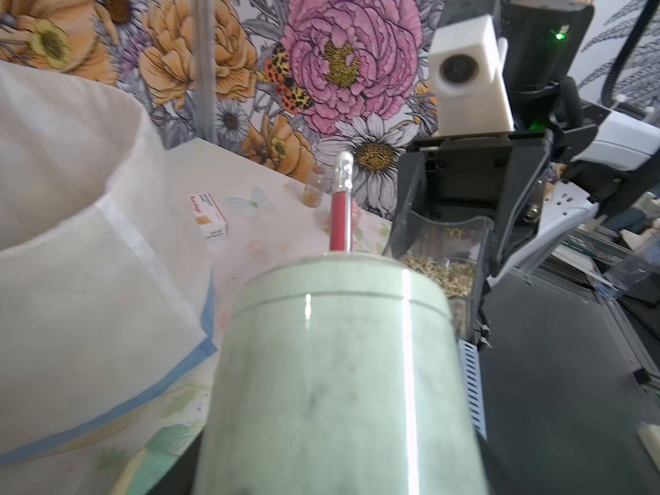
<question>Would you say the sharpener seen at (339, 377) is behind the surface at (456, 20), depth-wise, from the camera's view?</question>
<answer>No.</answer>
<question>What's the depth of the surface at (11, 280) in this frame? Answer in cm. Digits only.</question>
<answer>15</answer>
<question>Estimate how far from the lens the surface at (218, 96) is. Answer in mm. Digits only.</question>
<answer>815</answer>
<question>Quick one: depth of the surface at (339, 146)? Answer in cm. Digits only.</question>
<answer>78</answer>
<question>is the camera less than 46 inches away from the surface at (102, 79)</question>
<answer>Yes.</answer>
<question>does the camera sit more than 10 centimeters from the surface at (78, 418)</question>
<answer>Yes.</answer>
